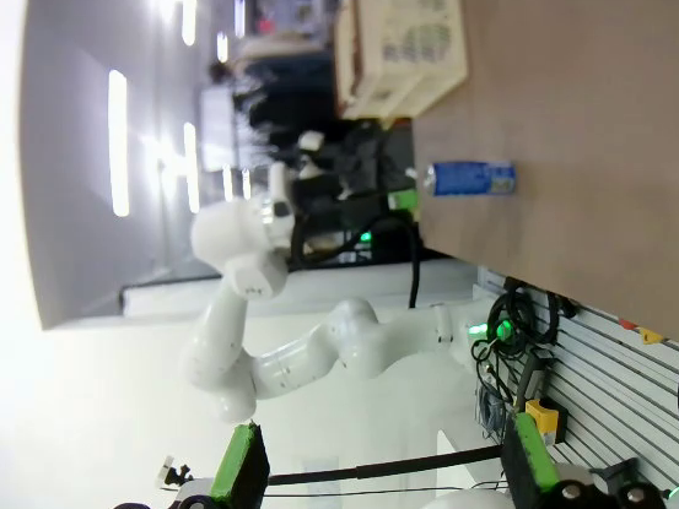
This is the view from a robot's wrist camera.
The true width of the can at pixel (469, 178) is 5 centimeters.
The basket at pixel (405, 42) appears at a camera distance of 69 centimeters.
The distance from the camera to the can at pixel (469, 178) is 61 centimeters.
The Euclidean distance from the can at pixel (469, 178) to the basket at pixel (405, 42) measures 30 centimeters.
